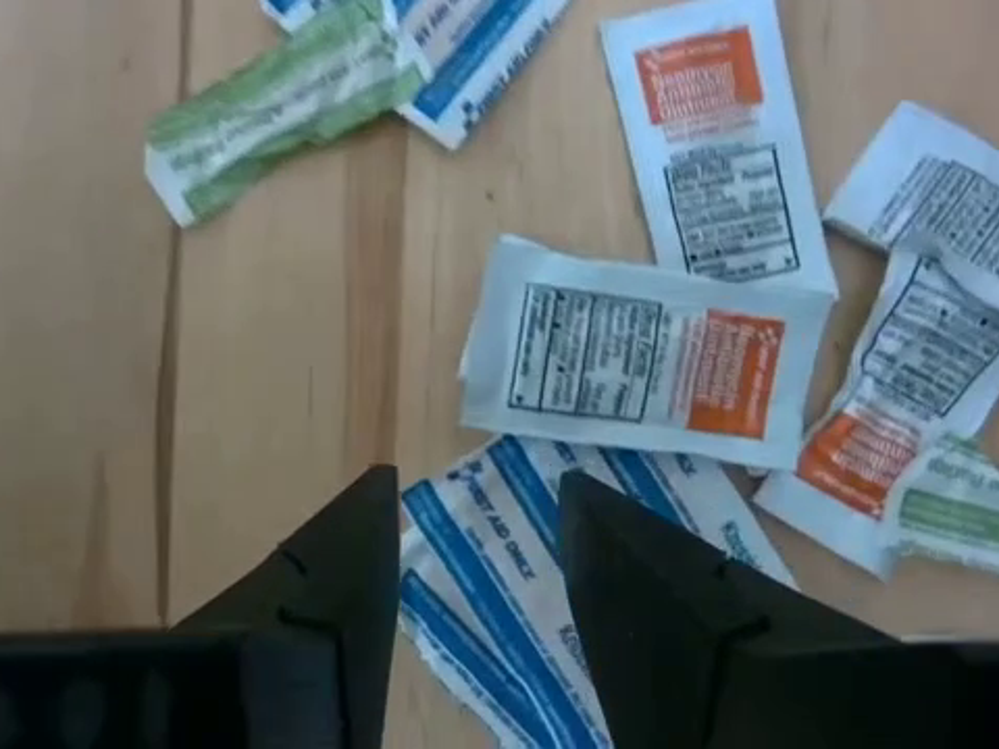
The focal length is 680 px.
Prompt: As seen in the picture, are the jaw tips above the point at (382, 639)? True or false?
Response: true

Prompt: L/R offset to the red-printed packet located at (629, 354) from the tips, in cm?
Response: 2.8cm to the right

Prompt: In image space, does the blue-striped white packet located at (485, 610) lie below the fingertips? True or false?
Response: true

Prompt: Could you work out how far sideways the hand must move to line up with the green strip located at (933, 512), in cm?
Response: 8.4cm to the right

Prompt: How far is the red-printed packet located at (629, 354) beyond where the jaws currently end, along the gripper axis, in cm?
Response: around 2.3cm

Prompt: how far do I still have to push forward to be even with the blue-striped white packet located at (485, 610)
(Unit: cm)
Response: around 0.7cm

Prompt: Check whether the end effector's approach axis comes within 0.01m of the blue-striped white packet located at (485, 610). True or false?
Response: false

